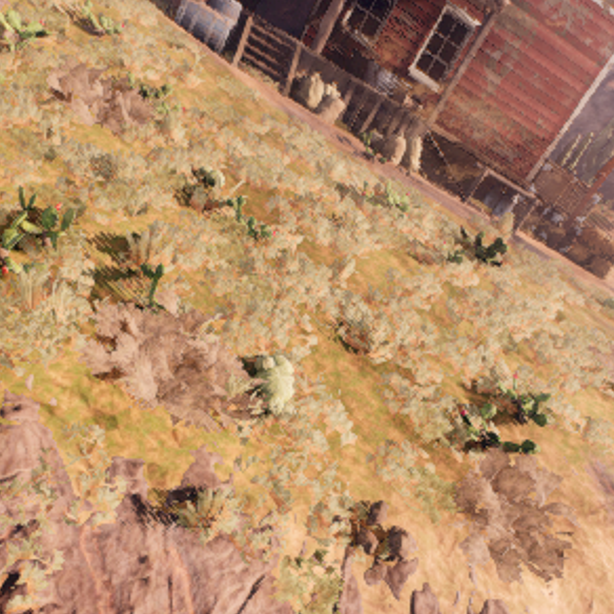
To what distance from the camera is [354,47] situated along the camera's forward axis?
1823cm

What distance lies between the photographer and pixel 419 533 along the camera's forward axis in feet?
18.9

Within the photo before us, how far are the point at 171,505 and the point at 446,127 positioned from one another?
16.2 metres

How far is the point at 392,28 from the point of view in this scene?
18.2 m

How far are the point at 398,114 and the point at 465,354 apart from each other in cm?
956

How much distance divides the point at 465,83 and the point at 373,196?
9045 millimetres

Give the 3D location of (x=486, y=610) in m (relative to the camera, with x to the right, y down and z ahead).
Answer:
(1.55, 2.63, 5.52)

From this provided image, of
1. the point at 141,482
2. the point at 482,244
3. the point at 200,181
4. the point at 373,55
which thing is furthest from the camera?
the point at 373,55

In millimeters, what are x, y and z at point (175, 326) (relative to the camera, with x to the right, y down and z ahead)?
(-1129, 208, 5739)

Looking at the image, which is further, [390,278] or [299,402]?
[390,278]

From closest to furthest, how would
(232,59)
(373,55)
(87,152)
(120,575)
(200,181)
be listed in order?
(120,575) < (87,152) < (200,181) < (232,59) < (373,55)

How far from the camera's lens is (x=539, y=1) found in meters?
18.4

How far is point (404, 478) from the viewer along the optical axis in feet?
20.3

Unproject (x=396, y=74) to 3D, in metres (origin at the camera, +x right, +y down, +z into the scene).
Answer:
(2.02, -5.23, 17.75)

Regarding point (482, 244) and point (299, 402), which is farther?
point (482, 244)

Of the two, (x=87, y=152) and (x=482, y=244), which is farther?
(x=482, y=244)

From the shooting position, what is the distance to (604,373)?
9734 millimetres

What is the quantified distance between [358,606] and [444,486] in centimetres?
164

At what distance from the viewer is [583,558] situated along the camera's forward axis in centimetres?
668

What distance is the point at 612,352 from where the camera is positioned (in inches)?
388

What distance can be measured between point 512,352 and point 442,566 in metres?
4.32

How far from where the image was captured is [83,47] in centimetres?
1078

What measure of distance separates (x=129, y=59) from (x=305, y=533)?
27.3 feet
